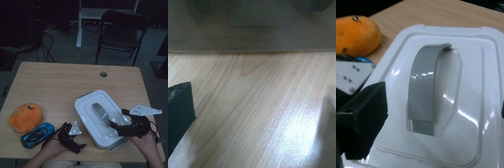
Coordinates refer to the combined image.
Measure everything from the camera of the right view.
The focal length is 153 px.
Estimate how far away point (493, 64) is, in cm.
19.0
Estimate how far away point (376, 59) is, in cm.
41.9
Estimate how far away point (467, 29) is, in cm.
23.0
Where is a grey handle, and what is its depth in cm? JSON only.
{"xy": [428, 87], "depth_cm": 13.4}
